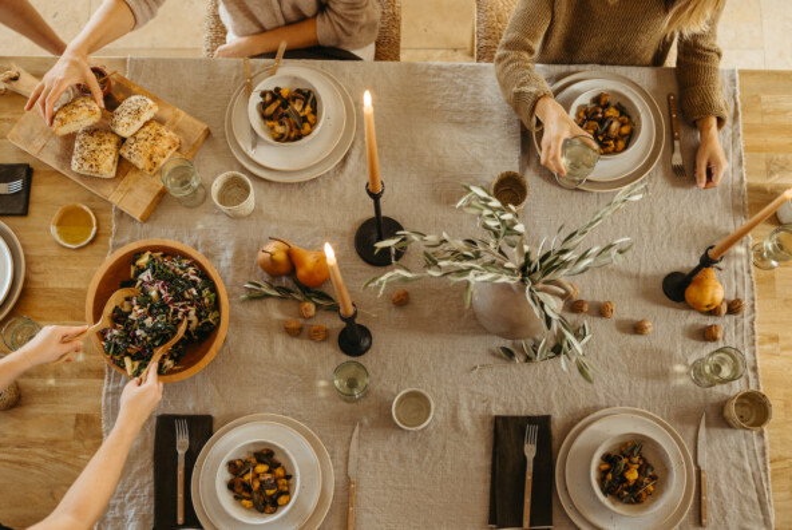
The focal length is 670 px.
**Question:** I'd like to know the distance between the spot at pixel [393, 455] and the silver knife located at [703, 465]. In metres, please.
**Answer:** 0.61

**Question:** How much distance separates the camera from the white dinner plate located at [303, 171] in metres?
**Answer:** 1.44

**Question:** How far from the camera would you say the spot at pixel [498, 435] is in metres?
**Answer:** 1.34

